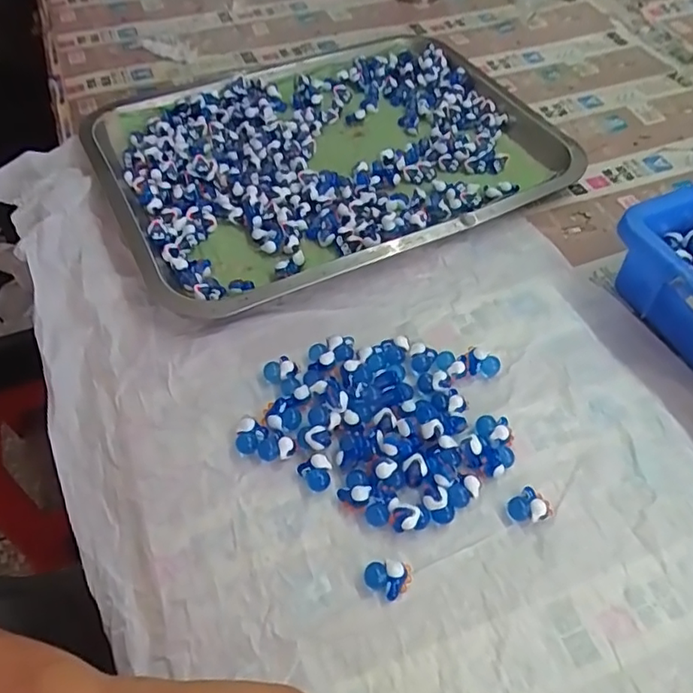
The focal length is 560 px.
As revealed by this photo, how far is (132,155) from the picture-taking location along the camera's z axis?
1.504 ft

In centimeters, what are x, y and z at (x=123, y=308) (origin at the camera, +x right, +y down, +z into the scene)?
(-14.7, -2.5, 37.3)

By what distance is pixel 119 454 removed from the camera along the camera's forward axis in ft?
1.035

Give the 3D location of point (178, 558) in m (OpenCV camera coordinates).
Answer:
(-0.083, 0.105, 0.279)

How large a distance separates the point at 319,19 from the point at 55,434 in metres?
0.545

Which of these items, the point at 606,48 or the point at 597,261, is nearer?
the point at 597,261

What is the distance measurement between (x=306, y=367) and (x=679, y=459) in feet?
0.708

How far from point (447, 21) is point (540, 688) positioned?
62.8 cm

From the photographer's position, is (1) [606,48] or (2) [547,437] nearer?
(2) [547,437]

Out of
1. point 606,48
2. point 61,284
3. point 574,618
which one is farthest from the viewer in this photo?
point 606,48

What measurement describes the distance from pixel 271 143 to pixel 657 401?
0.341 meters

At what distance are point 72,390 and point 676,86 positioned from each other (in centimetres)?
58.4

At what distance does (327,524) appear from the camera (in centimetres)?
29.1

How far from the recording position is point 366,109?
1.670ft

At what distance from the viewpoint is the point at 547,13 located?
62.4cm

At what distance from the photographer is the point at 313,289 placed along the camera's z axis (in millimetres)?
372

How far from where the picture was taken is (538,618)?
0.872ft

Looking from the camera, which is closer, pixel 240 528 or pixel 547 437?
pixel 240 528

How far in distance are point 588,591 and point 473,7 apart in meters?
0.623

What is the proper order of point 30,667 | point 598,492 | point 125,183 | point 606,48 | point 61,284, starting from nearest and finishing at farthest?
point 30,667
point 598,492
point 61,284
point 125,183
point 606,48

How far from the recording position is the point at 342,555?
0.925 feet

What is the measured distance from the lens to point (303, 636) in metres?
0.260

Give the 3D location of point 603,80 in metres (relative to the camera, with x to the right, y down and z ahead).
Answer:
(0.250, -0.258, 0.549)
